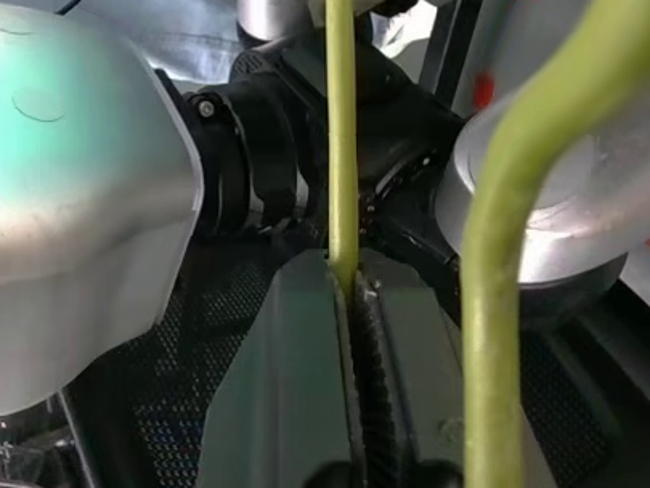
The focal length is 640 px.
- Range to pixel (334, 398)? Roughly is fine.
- Roughly 0.07 metres from the viewpoint.
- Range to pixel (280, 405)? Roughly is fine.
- Roughly 0.07 metres from the viewpoint.
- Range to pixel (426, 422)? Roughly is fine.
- Roughly 0.07 metres from the viewpoint.
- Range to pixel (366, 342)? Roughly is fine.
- Roughly 0.08 metres from the viewpoint.
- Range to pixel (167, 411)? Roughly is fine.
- Roughly 0.33 metres from the viewpoint.
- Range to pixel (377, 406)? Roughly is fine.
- Roughly 0.07 metres from the viewpoint.
